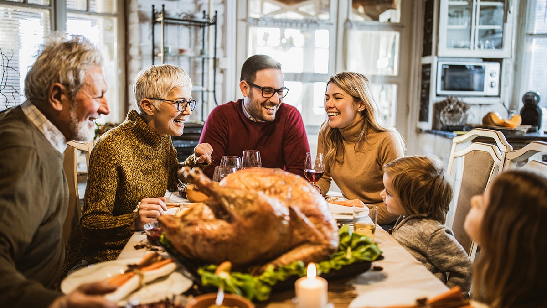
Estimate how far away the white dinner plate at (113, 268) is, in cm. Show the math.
Endpoints: (62, 281), (192, 280)
True size ≈ 32.8 cm
Size in pixels = √((192 − 62)² + (281 − 280)²) = 130 px
Focal length ≈ 440 px
Distance from the camera = focal length × true size / size in pixels = 440 × 32.8 / 130 = 111.0 cm
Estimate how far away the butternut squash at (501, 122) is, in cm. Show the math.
Endpoints: (482, 118), (521, 122)
True size ≈ 37.9 cm
Size in pixels = √((521 − 482)² + (122 − 118)²) = 39 px
Distance from the camera = focal length × true size / size in pixels = 440 × 37.9 / 39 = 427.6 cm
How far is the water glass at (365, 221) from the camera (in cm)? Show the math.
Endpoints: (372, 207), (372, 240)
True size ≈ 11.1 cm
Size in pixels = 240 − 207 = 33 px
Distance from the camera = focal length × true size / size in pixels = 440 × 11.1 / 33 = 148.0 cm
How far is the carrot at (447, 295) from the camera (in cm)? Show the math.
Endpoints: (427, 300), (462, 294)
True size ≈ 7.6 cm
Size in pixels = √((462 − 427)² + (300 − 294)²) = 36 px
Distance from the camera = focal length × true size / size in pixels = 440 × 7.6 / 36 = 92.9 cm
